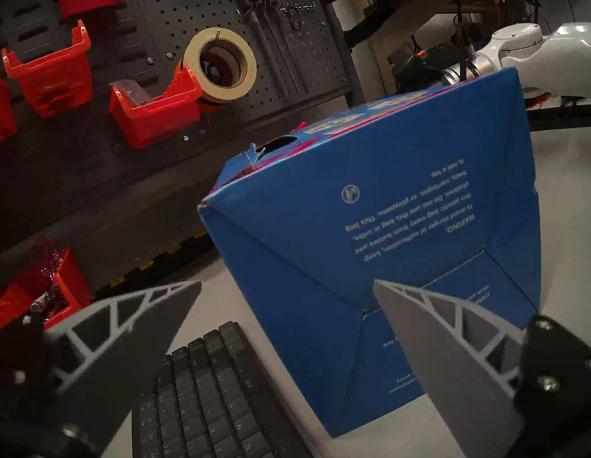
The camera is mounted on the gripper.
distance from the dark keyboard at [206, 407] to pixel [270, 442]?
1. 8 mm 2. 33 mm 3. 16 mm 4. 67 mm
4. 67 mm
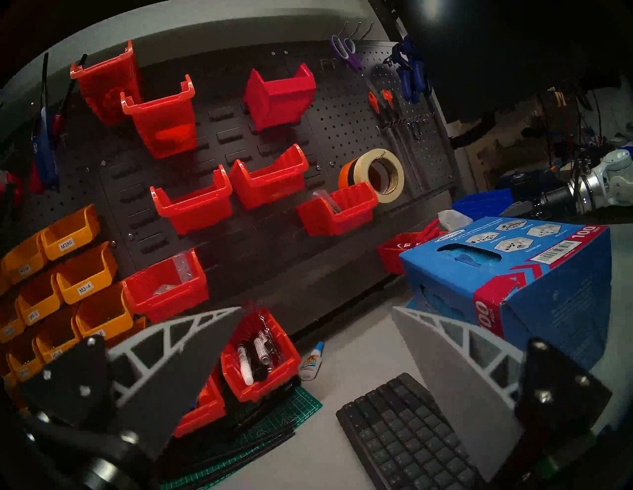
distance from the box at [547, 290] to pixel [296, 445]?
1. 104 mm 2. 159 mm 3. 375 mm 4. 244 mm
3. 375 mm
